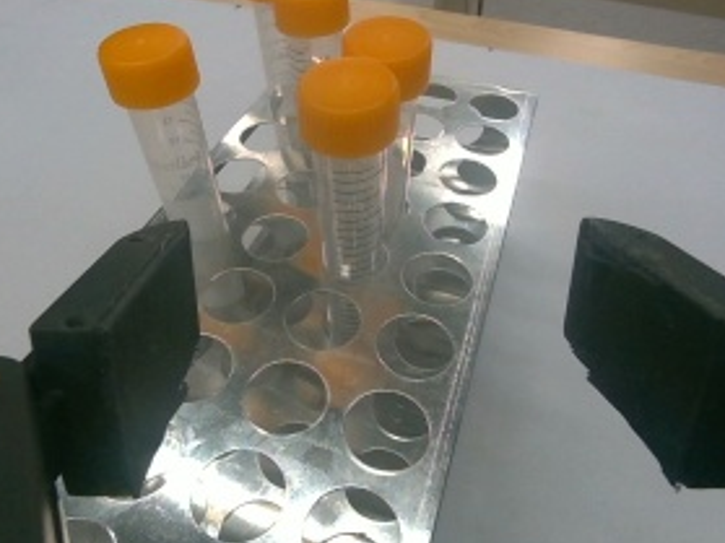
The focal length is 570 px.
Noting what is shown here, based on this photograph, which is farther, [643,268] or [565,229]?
[565,229]

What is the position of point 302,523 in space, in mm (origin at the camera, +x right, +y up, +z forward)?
(-12, -49, 109)

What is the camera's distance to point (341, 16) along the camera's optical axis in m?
0.151

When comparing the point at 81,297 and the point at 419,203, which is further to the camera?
the point at 419,203

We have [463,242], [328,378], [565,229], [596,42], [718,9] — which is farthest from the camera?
[718,9]

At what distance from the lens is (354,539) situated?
10.8 centimetres

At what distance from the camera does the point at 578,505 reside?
188mm

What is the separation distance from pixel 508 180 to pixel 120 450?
0.145 m

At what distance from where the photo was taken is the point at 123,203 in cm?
27.6

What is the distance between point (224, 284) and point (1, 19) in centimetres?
40.5

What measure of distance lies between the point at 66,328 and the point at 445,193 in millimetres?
128

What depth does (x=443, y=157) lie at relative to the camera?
0.189m

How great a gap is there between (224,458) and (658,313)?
86mm

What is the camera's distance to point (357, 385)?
0.129 meters

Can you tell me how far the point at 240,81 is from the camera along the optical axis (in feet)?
1.183

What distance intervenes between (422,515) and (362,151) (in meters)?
0.073

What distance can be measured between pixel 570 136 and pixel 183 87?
0.263 m

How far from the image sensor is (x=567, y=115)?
346 mm

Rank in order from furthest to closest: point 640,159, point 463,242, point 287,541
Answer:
point 640,159 → point 463,242 → point 287,541

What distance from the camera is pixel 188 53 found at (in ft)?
0.405

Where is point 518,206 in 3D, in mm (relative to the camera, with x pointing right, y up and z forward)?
(79, 33, 288)

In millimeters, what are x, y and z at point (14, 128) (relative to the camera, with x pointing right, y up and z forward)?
(-202, 83, 316)

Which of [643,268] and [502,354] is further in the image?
[502,354]
